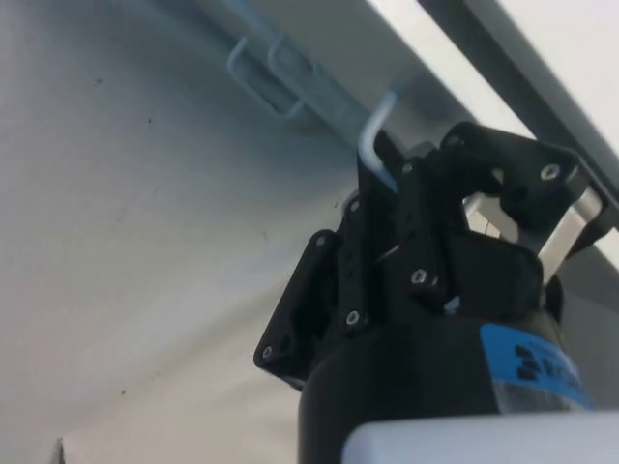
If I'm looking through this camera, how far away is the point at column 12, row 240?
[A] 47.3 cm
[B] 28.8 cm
A
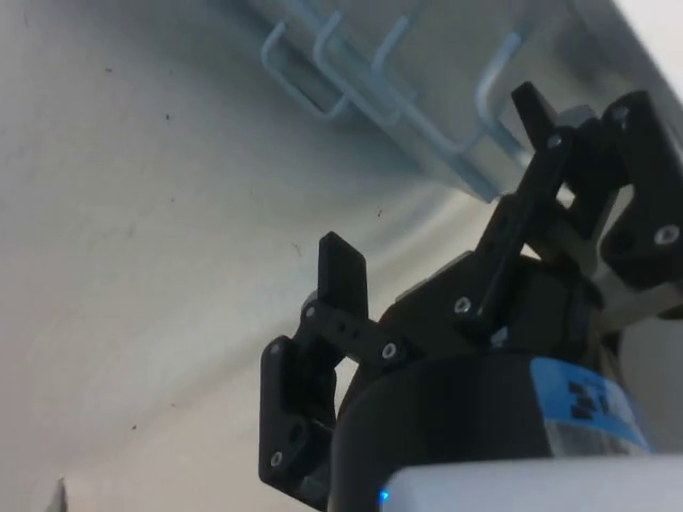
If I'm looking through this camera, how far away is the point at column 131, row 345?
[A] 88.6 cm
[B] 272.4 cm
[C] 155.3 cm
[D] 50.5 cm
D
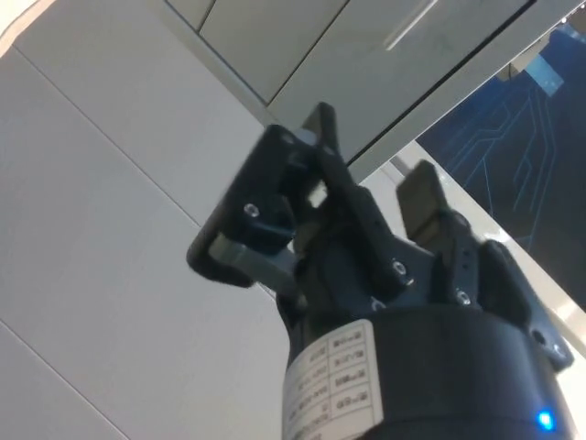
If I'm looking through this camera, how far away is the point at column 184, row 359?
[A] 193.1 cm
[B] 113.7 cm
B
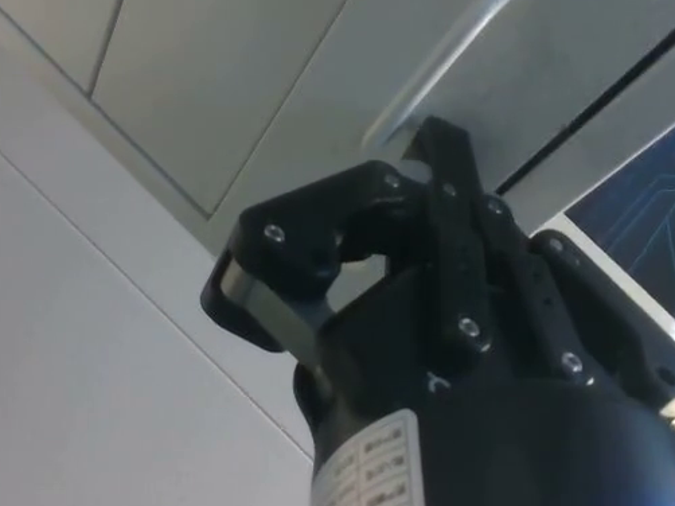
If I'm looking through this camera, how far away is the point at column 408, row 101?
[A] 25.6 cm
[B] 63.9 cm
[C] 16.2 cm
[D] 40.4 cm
A
